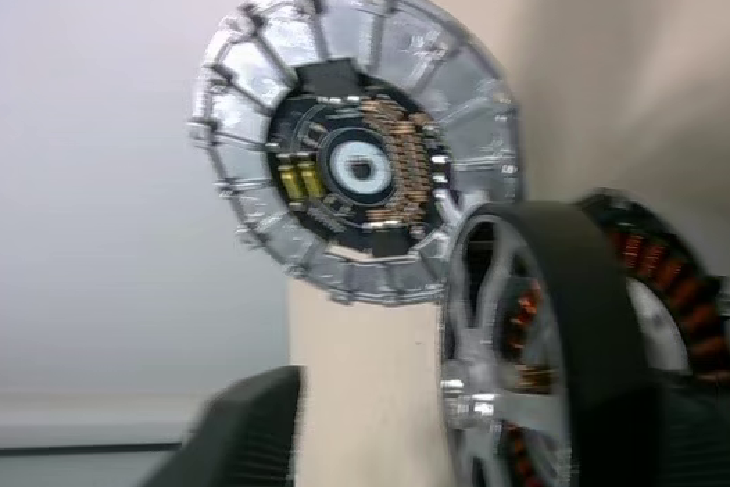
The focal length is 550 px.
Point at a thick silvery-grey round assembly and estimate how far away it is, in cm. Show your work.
Position in the image: (355, 120)
Opposite edges: (201, 147), (518, 147)
Size in the image = 518 − 201 = 317 px
Real size ≈ 8.6 cm
Depth = focal length × real size / size in the image = 550 × 8.6 / 317 = 14.9 cm
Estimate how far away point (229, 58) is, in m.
0.136
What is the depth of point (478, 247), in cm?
11.9
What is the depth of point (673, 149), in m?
0.137
